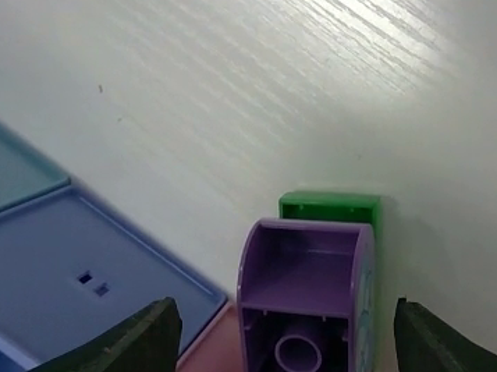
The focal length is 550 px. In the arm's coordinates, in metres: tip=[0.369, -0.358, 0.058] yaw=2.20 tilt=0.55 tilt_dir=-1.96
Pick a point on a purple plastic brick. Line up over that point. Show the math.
Purple plastic brick: pixel (306, 270)
Going straight down, the gripper lands at: (285, 315)
Error right in the picture ≈ 0.005 m
Error up in the picture ≈ 0.012 m
Picture right, in the arm's axes = (cos(yaw), sin(yaw)) = (cos(2.20), sin(2.20)) = (-0.589, 0.808)
Picture up, in the arm's axes = (-sin(yaw), cos(yaw)) = (-0.808, -0.589)
Move = error right × picture right + error up × picture up = 0.005 × (-0.589, 0.808) + 0.012 × (-0.808, -0.589) = (-0.013, -0.003) m
Target = tip + move = (0.369, -0.358) + (-0.013, -0.003) = (0.356, -0.361) m
Length of the move = √((-0.013)² + (-0.003)²) = 0.013 m
Lined up to begin with (within 0.02 m)? 0.013 < 0.02, so yes
